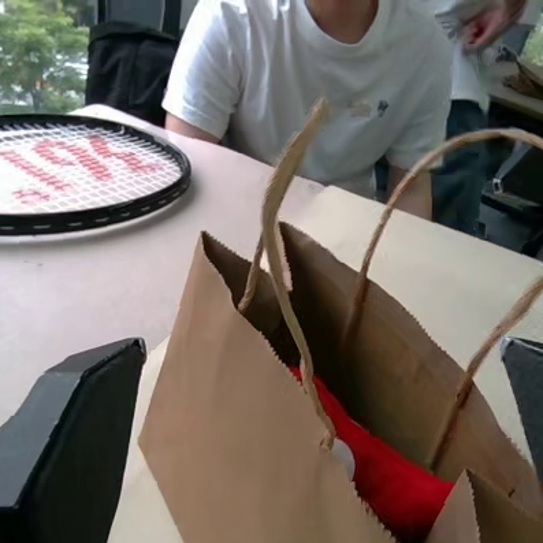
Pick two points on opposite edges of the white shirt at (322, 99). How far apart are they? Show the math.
True span ≈ 48.7 cm
Endpoints: (163, 99), (449, 99)
Span in pixels = 449 - 163 = 286 px
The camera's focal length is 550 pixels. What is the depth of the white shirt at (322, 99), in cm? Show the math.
Distance from the camera = focal length × true span / span in pixels = 550 × 48.7 / 286 = 93.7 cm
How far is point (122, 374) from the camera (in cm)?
9.3
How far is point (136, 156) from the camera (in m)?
0.653
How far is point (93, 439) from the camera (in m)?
0.078
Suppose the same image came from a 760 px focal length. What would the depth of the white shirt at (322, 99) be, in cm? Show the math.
Distance from the camera = focal length × true span / span in pixels = 760 × 48.7 / 286 = 129.4 cm
